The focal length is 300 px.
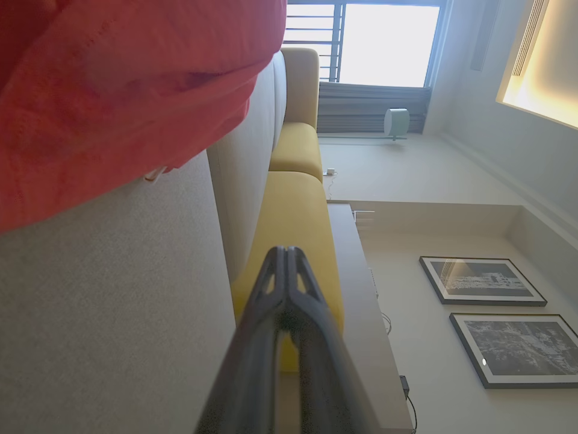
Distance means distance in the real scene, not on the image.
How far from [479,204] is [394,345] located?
121.3cm

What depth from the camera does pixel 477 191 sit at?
7.005 feet

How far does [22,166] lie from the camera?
0.120 metres

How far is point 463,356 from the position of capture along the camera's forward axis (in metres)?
1.311

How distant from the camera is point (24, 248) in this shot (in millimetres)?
134

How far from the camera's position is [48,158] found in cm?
12.8

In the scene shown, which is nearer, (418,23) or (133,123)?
(133,123)

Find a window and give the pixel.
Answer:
(389, 42)

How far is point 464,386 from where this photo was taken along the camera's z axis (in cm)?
119.5

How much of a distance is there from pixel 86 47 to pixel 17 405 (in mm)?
171

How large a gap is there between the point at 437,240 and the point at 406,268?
0.413 metres

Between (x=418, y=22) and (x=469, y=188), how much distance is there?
1.773m

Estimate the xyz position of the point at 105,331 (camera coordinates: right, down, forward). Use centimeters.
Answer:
(-12.3, 7.7, 19.6)

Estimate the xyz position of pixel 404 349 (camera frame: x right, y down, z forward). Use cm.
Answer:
(51.3, 58.7, 133.4)

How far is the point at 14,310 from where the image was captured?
0.131 metres

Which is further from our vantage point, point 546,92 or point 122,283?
point 546,92

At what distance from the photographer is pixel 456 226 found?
205.8 cm

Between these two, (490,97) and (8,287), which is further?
(490,97)
